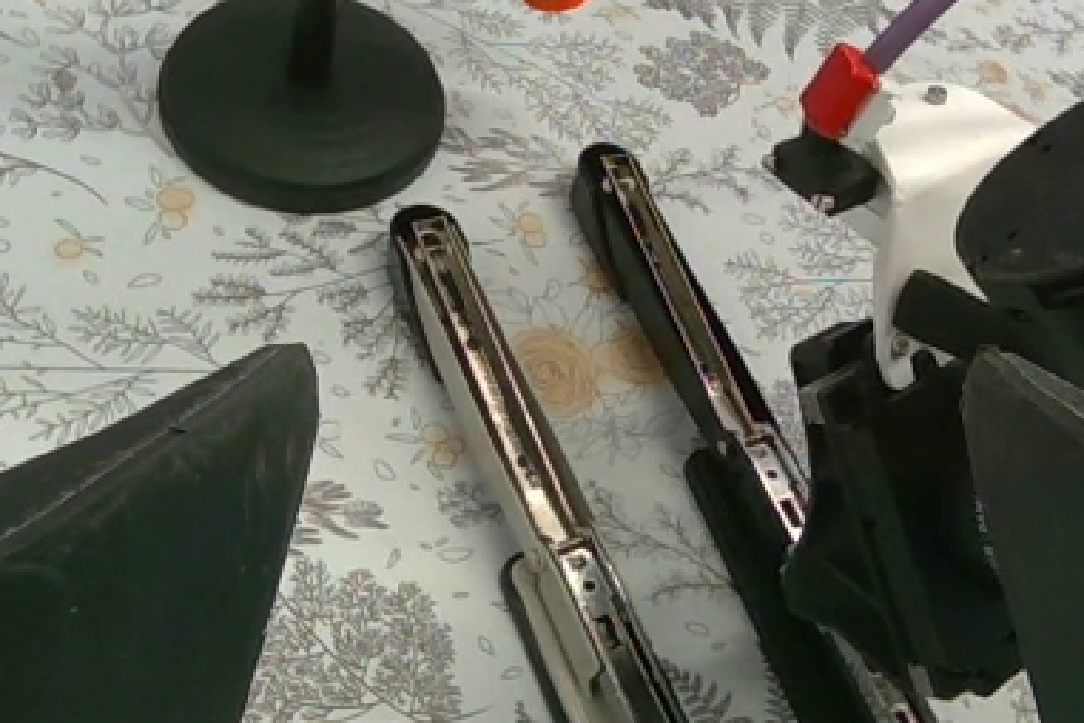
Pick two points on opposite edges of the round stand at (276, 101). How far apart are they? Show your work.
True span ≈ 11.1 cm
Opposite edges: (160, 101), (442, 101)
Span in the image = 442 - 160 = 282 px
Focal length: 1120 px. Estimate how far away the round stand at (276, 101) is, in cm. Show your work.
Distance from the camera = focal length * true span / span in the image = 1120 * 11.1 / 282 = 44.1 cm
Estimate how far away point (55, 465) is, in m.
0.10
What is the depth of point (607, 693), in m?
0.34
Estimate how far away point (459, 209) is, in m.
0.46
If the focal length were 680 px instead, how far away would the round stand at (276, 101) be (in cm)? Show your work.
Distance from the camera = focal length * true span / span in the image = 680 * 11.1 / 282 = 26.8 cm
